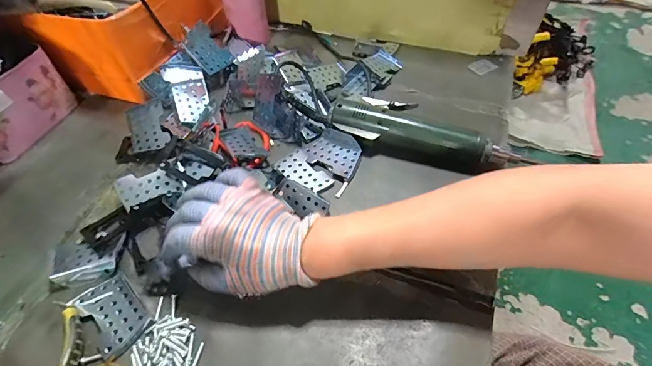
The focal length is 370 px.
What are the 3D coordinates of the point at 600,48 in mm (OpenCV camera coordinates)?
(1472, -720, 1964)

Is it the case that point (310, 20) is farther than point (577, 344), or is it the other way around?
point (577, 344)

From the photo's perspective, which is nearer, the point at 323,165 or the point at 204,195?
the point at 204,195

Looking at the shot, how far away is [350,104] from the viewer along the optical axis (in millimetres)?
455

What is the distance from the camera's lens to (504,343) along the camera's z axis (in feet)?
1.579

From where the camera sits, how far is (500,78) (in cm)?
55.8

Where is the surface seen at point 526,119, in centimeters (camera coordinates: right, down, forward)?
(88.1, -28.0, 161.2)

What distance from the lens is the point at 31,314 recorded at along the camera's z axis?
338 mm

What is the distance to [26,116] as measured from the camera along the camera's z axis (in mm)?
466

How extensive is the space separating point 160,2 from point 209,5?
0.082m

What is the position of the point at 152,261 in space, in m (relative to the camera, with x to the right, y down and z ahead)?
(-0.172, 0.078, 0.364)

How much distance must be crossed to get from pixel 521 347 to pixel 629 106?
1789 mm

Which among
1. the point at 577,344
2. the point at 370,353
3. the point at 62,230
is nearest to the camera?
the point at 370,353

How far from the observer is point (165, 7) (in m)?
0.557

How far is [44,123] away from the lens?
49.1 cm

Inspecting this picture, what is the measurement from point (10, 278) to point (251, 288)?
0.842 ft

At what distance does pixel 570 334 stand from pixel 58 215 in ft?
4.156

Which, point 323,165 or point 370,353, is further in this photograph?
point 323,165

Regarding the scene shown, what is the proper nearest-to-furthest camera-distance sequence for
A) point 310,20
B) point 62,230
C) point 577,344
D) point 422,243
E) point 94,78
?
point 422,243, point 62,230, point 94,78, point 310,20, point 577,344

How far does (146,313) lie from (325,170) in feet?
0.762

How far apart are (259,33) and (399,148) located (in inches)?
12.91

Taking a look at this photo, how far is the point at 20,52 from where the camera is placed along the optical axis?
1.559 feet

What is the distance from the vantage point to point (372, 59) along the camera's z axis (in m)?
0.564
